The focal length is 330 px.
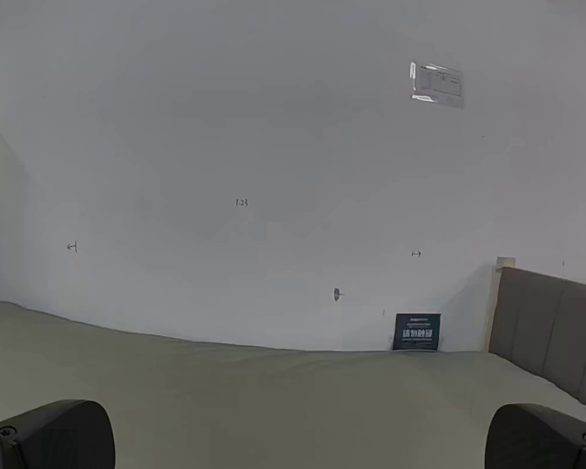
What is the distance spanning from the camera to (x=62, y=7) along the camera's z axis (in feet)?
3.320

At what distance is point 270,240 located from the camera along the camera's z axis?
1.090m

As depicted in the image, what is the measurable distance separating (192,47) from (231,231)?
26.79 inches

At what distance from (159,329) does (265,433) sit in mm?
668

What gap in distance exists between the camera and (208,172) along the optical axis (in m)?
1.073

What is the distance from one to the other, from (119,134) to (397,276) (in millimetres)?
1096

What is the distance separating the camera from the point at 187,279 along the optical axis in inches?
42.67

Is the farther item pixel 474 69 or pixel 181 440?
pixel 474 69

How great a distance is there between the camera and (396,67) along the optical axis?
1.079 metres

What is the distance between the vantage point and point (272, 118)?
3.518 ft

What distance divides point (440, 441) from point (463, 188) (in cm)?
87.8

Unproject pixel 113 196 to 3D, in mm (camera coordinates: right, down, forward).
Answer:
(-630, -135, 1065)

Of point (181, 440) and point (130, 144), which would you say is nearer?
point (181, 440)

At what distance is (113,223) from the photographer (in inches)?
42.09

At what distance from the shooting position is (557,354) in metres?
0.666

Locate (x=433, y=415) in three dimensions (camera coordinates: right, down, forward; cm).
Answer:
(30.6, 39.8, 62.3)

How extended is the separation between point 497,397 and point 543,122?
3.699 feet

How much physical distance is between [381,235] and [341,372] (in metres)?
0.471

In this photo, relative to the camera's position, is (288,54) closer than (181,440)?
No

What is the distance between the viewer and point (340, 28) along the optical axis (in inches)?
41.88

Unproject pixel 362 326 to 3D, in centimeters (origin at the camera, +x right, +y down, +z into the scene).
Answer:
(23.9, 31.9, 111.2)
